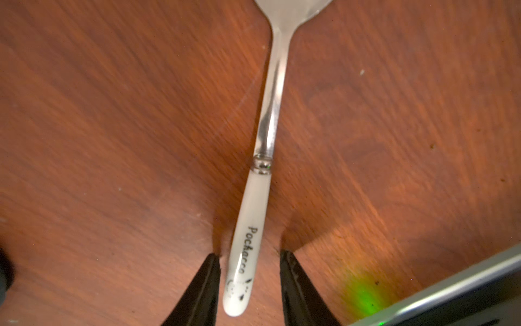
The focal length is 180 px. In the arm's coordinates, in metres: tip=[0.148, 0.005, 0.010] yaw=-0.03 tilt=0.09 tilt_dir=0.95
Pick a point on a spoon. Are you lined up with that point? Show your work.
Spoon: at (248, 239)
Going straight down, the gripper lands at: (253, 264)
Gap right in the picture ≈ -0.003 m
Gap up in the picture ≈ 0.023 m
Picture right, in the arm's axes = (cos(yaw), sin(yaw)) = (cos(-0.03), sin(-0.03)) = (1.000, -0.030)
Picture up, in the arm's axes = (-sin(yaw), cos(yaw)) = (0.030, 1.000)
Move = gap right × picture right + gap up × picture up = -0.003 × (1.000, -0.030) + 0.023 × (0.030, 1.000) = (-0.002, 0.023) m
New position = tip + move = (0.148, 0.005) + (-0.002, 0.023) = (0.146, 0.028) m
Length of the move = √((-0.002)² + 0.023²) = 0.023 m
Lined up (within 0.02 m)? 0.023 ≥ 0.02, so no
